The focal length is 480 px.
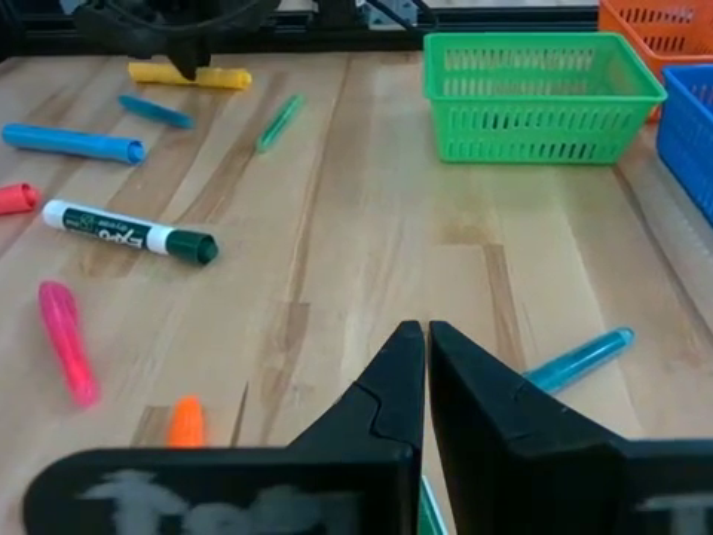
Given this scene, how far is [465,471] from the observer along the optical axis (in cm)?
7.5

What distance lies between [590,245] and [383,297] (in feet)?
0.42

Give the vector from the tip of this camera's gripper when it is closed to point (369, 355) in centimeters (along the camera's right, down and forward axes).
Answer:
(-1.1, 2.5, 12.8)

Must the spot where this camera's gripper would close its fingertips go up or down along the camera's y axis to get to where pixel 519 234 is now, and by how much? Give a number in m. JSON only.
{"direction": "up", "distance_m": 0.038}

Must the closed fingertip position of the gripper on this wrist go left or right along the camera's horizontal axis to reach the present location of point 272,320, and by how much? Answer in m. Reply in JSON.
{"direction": "left", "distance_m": 0.061}

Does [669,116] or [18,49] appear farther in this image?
[18,49]

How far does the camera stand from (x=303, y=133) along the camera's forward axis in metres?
0.39

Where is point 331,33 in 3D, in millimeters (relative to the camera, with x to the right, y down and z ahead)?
(-25, -242, 499)

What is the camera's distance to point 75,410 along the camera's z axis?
22.6cm

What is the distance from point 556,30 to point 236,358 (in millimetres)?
461

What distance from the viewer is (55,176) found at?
0.37 m

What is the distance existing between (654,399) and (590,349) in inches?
1.32

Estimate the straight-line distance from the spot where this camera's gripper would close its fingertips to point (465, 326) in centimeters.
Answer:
14.2

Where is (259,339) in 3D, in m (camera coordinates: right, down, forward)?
(-0.049, 0.036, 0.248)

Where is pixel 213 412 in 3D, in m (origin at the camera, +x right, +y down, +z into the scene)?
(-0.064, 0.065, 0.221)

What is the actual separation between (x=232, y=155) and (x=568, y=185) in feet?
0.81

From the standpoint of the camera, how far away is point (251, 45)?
20.13 inches

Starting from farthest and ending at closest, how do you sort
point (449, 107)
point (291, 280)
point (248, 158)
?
point (248, 158) → point (449, 107) → point (291, 280)

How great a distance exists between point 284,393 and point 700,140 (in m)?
0.28

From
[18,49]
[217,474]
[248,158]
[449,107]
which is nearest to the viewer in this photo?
[217,474]

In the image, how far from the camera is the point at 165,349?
247 mm

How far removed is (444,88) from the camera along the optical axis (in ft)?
1.29

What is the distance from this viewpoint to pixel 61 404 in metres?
0.23

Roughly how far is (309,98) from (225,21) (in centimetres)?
9.6

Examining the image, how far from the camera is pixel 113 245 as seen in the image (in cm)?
30.6

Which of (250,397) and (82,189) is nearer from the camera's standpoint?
(250,397)

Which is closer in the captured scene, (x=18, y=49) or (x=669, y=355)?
(x=669, y=355)
